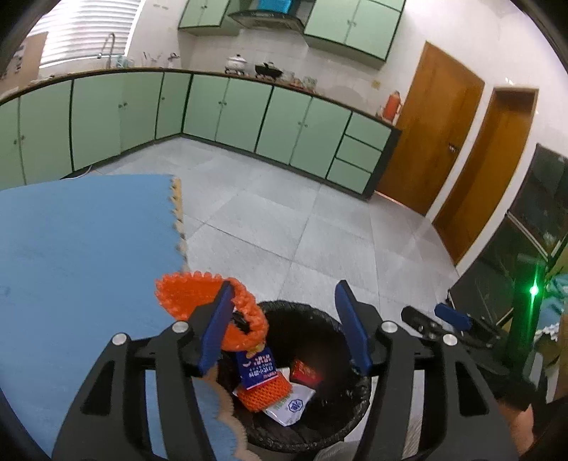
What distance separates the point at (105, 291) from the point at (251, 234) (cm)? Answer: 98.6 centimeters.
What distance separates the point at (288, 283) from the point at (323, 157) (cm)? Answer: 137.3 centimeters.
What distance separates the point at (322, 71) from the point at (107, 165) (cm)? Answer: 231.0 centimeters.
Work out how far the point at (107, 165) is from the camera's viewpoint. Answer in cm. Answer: 125.9 centimeters.
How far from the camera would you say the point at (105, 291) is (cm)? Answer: 15.6 centimeters.
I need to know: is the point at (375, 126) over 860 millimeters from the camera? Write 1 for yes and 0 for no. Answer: 1
